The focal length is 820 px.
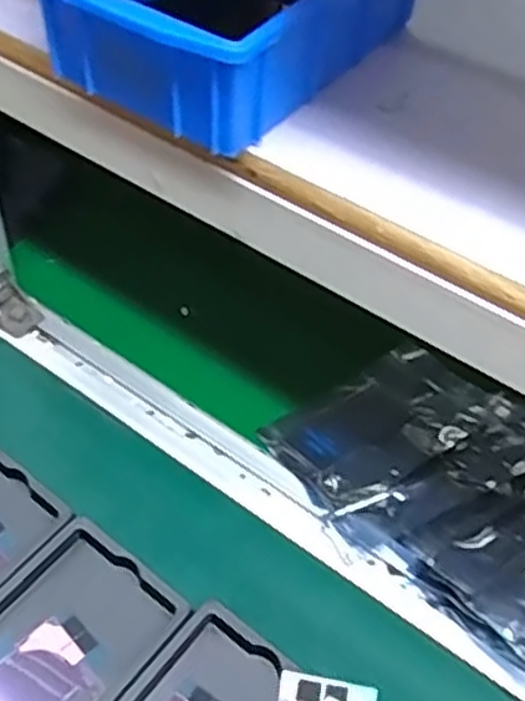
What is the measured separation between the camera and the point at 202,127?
1.242 feet

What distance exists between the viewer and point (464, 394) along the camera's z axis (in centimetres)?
57.3

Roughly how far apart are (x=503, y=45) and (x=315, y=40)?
15.0 centimetres

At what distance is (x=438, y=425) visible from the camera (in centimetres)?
55.4

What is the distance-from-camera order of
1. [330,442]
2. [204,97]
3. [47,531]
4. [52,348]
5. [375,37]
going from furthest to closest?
[52,348]
[330,442]
[47,531]
[375,37]
[204,97]

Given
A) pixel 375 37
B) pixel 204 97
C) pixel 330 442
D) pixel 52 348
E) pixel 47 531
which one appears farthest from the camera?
pixel 52 348

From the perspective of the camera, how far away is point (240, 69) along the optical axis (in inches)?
13.55

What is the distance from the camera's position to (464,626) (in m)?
0.479

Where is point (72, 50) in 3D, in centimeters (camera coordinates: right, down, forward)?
(-9.2, -14.6, 39.0)

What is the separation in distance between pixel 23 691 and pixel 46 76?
32.7 cm

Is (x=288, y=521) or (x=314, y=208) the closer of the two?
(x=314, y=208)

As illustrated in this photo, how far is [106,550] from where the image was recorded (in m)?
0.484

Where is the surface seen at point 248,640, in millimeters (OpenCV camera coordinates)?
(-8, 158, 454)

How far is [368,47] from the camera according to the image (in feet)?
1.452

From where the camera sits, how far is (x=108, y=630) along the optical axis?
1.522 ft

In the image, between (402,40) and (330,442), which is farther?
(330,442)

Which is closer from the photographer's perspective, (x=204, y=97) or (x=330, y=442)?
(x=204, y=97)

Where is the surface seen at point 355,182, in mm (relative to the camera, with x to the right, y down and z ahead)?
(46, -84, 407)

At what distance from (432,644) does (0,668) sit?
24.7 cm

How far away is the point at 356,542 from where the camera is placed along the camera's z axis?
1.684ft

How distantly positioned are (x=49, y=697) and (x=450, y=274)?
1.008 ft

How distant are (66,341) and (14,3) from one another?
24.0 centimetres

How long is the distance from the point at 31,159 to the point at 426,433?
16.60 inches
